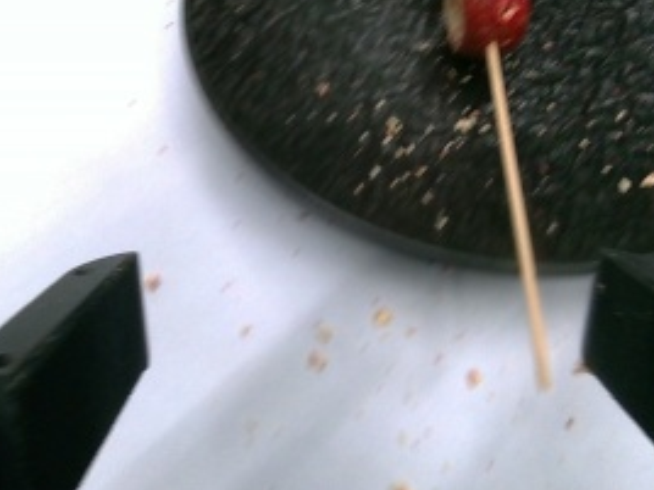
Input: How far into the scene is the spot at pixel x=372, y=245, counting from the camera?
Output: approx. 16.3cm
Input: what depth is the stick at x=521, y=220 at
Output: approx. 14.4cm
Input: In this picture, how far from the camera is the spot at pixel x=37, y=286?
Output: approx. 15.6cm
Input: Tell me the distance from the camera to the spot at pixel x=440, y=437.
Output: approx. 14.0cm
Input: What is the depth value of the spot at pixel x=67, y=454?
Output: approx. 7.1cm
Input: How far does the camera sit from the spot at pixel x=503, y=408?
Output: approx. 14.4cm
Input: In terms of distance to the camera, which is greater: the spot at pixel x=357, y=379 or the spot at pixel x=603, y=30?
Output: the spot at pixel x=603, y=30
